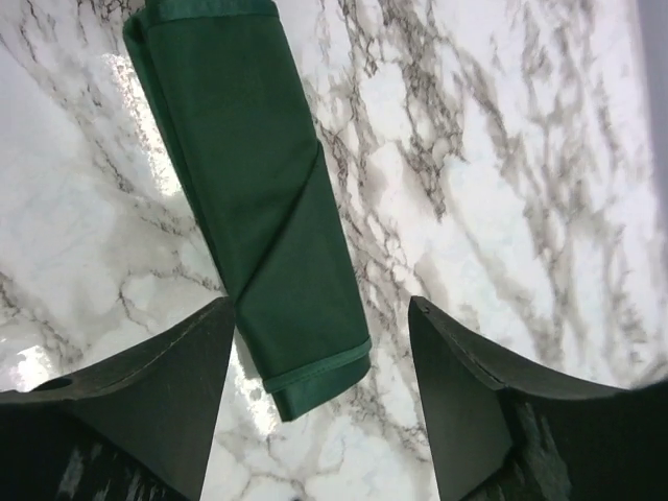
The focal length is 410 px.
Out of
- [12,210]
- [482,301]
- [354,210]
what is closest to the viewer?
[12,210]

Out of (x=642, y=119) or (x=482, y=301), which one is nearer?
(x=482, y=301)

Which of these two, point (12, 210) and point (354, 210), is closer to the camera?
point (12, 210)

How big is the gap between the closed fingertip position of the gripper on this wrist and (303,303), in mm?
107

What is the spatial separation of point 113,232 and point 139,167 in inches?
1.52

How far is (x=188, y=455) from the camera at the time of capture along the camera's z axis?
0.103m

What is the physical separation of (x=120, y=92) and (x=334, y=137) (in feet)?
0.432

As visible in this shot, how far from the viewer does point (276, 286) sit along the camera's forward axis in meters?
0.247

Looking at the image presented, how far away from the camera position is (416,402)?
12.80 inches

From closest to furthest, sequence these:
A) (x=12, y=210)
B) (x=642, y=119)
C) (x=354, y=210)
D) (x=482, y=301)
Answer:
(x=12, y=210) < (x=354, y=210) < (x=482, y=301) < (x=642, y=119)

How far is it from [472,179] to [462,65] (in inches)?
3.65

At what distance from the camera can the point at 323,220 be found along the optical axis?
25.7 cm

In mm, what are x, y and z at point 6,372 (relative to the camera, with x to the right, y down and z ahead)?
(-166, 60, 204)

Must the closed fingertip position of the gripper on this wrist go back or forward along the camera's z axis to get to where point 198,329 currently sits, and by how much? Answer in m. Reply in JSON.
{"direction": "back", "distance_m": 0.037}

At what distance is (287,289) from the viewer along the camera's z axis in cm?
25.1

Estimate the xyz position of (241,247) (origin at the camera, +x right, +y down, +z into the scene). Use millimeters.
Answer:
(-55, -3, 235)

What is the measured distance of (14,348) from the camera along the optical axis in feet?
0.672

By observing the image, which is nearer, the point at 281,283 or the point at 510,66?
the point at 281,283

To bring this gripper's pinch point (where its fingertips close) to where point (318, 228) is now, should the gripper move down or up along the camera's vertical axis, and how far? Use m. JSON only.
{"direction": "up", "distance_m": 0.035}

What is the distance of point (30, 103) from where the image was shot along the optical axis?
0.669 feet

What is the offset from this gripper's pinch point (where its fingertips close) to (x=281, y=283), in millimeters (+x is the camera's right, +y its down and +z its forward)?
(-28, -1, 99)

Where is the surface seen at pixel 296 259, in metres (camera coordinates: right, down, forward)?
(-0.024, 0.004, 0.252)

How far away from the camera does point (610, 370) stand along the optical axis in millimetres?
450

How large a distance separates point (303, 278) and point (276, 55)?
131 millimetres

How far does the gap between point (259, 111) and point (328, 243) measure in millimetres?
89

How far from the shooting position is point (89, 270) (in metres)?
0.218

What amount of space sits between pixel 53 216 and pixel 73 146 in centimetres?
3.8
